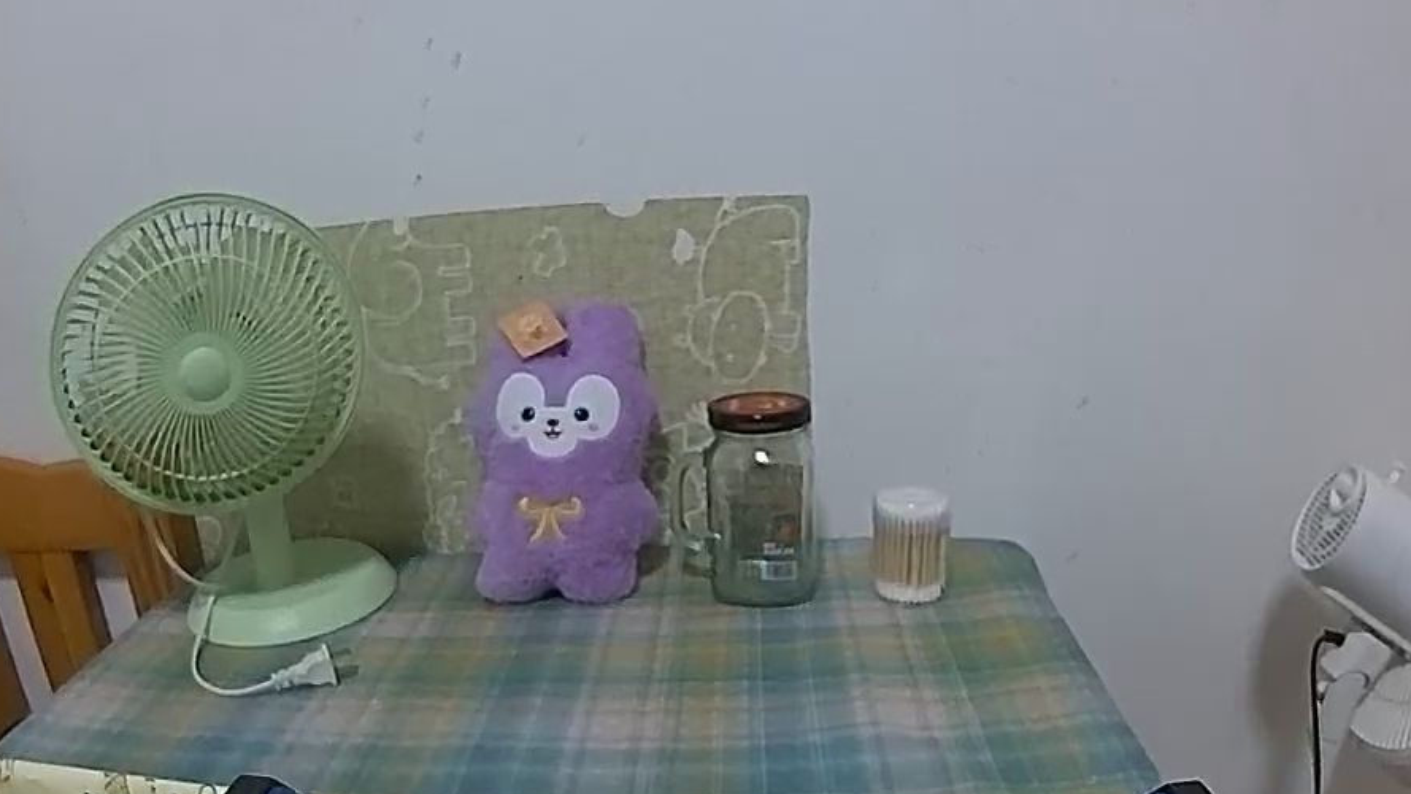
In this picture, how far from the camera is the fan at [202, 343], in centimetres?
It's 54.4 centimetres away.

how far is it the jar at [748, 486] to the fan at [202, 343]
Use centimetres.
I'd say 37.5 centimetres.

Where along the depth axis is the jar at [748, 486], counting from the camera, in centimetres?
Depth: 67.0 centimetres.

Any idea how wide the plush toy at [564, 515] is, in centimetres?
12.4 centimetres, roughly.

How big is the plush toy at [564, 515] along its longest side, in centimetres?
Estimated 18.7 centimetres.

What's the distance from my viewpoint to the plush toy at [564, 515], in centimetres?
It's about 68.5 centimetres away.

